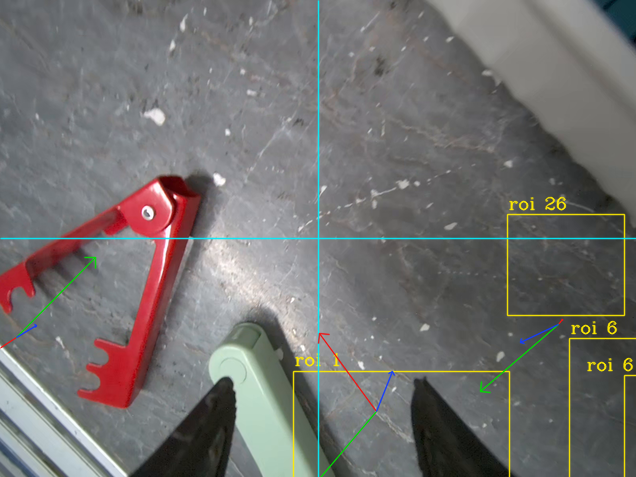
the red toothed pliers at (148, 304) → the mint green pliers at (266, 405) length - 8.9 centimetres
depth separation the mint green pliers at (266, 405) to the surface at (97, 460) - 5.1 centimetres
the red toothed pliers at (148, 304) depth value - 16.3 centimetres
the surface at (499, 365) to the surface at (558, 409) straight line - 4.8 centimetres
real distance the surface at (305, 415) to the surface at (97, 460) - 16.7 centimetres
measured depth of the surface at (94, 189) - 17.7 centimetres
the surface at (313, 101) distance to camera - 15.5 centimetres
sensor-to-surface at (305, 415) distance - 18.1 centimetres
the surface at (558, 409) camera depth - 16.6 centimetres
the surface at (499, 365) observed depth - 16.6 centimetres
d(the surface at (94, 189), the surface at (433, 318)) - 22.9 centimetres
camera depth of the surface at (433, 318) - 16.6 centimetres
